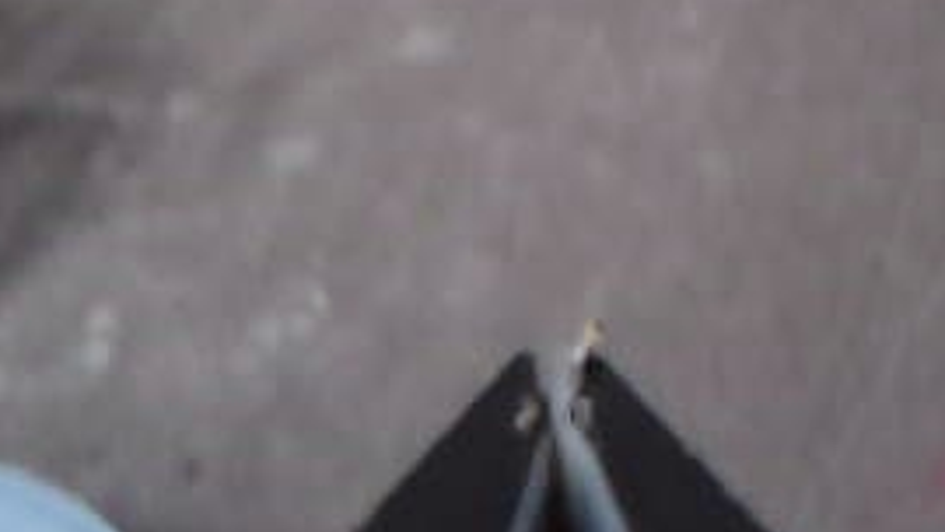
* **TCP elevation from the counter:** 13.5 cm.
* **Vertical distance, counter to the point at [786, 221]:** 0.0 cm.
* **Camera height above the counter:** 22.4 cm.
